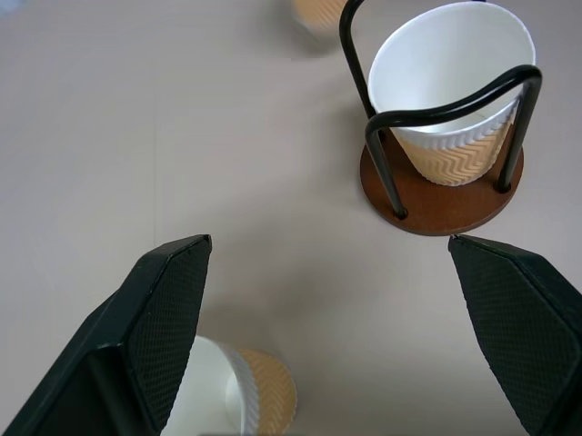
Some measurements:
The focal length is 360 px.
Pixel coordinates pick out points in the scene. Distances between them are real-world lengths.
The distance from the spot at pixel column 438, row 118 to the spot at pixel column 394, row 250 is 4.9 inches.
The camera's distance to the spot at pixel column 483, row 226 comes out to 9.0 inches.
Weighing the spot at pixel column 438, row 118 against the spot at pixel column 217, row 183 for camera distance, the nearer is the spot at pixel column 438, row 118.
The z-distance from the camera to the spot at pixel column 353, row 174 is 10.8 inches.
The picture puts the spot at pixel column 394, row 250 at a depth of 9.6 inches.
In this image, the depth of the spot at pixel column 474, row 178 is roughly 8.9 inches.
